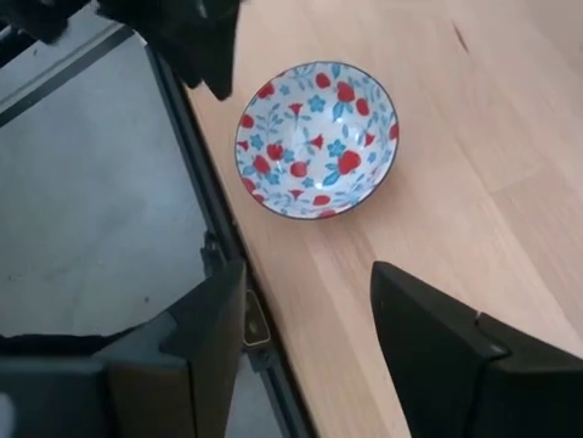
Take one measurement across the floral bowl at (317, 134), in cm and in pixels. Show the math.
Real size ≈ 12.2 cm
Opposite edges: (236, 140), (397, 140)
Apparent size = 397 − 236 = 161 px
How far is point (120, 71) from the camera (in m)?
1.71
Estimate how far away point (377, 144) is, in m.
0.30
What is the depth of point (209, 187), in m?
0.38
